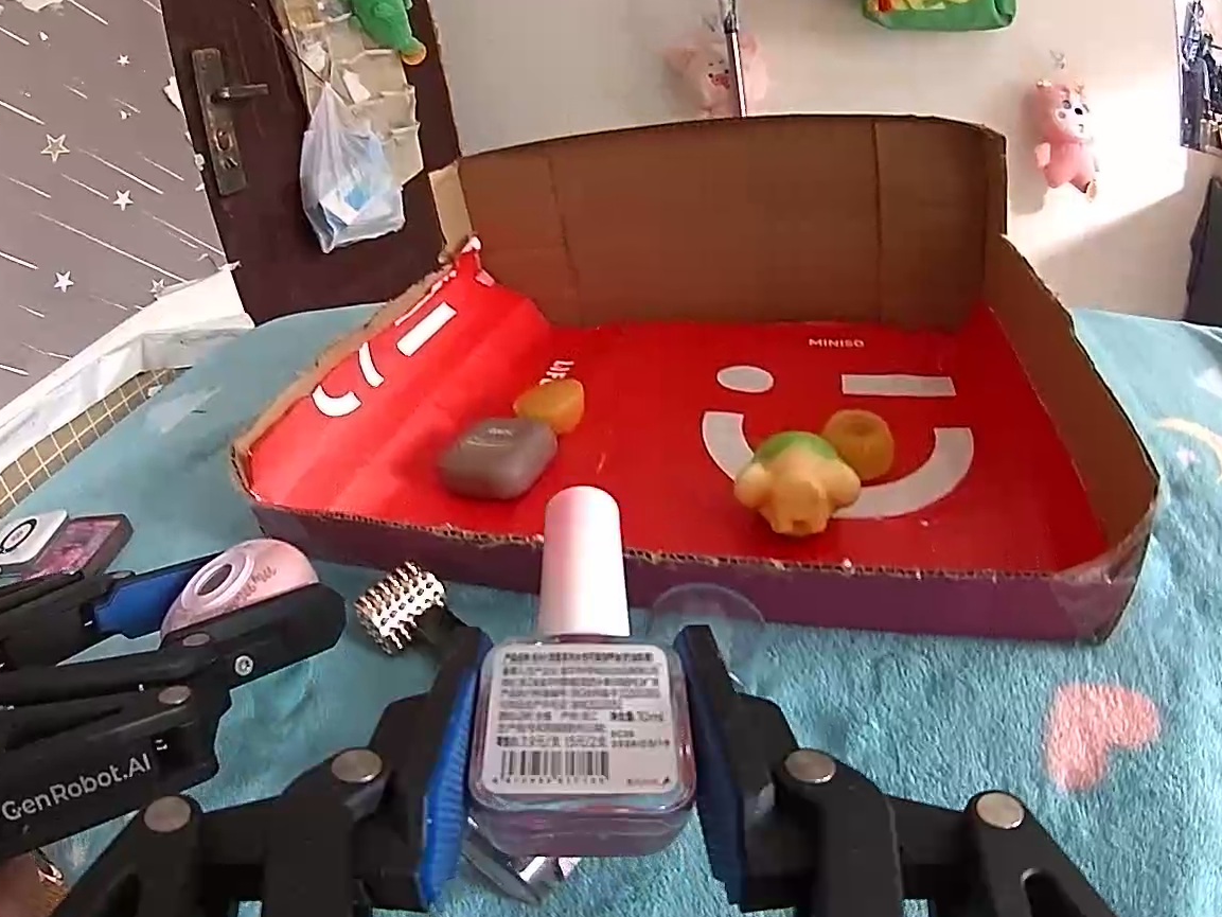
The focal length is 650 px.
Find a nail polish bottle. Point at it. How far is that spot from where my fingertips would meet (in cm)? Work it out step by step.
Where the fingertips would meet: pixel (585, 660), depth ≈ 12.9 cm
Nail polish bottle: pixel (583, 730), depth ≈ 9.5 cm
Ahead = object depth − fingertip depth = 9.5 − 12.9 = -3.4 cm
Right of the fingertips ≈ -0.1 cm
Down from the fingertips ≈ 0.2 cm
Distance = √(ahead² + right² + down²) = √((-3.4)² + (-0.1)² + 0.2²) = 3.4 cm
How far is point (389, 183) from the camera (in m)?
1.066
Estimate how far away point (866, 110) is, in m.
1.112
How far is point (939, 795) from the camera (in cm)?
15.2
